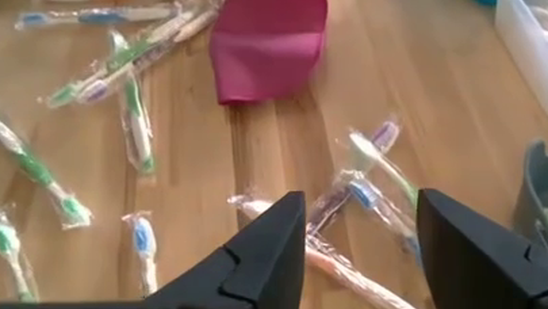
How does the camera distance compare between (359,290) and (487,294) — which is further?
(359,290)

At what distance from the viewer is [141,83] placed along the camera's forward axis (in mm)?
469

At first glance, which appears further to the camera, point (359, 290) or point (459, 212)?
point (359, 290)

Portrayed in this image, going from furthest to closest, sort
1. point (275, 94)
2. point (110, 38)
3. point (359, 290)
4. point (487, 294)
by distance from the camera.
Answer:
point (110, 38) → point (275, 94) → point (359, 290) → point (487, 294)

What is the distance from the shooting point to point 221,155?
40.8 cm

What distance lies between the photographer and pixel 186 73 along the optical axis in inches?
18.35

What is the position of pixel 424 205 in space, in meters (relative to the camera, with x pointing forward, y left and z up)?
(0.097, -0.034, -0.012)

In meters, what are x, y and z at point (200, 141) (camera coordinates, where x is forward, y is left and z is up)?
(0.420, 0.067, 0.013)

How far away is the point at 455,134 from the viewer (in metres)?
0.375

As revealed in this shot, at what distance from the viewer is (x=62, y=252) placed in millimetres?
387

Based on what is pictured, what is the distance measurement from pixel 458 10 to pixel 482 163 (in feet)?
0.622

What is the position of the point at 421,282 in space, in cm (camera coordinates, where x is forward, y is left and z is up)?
(32.0, -11.0, -9.5)

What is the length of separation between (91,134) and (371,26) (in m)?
0.304

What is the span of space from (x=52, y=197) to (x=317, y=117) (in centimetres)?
24.7

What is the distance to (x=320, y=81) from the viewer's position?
1.416 ft

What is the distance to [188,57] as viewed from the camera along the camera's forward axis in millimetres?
478

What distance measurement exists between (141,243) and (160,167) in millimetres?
72

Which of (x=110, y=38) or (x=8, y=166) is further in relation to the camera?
(x=110, y=38)

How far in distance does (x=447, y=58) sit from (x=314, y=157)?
0.172 m

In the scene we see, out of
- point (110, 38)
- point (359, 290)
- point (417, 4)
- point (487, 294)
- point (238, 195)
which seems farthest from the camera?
point (110, 38)

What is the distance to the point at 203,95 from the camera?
0.447 metres

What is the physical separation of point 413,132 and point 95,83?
1.055ft

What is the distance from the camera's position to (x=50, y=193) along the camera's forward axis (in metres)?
0.417
